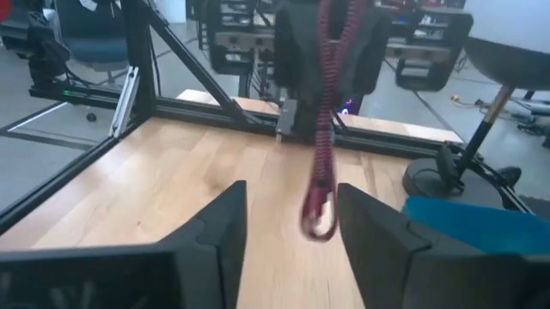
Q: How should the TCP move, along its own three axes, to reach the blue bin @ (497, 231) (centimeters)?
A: Right: 29.8 cm, down: 18.3 cm, forward: 22.7 cm.
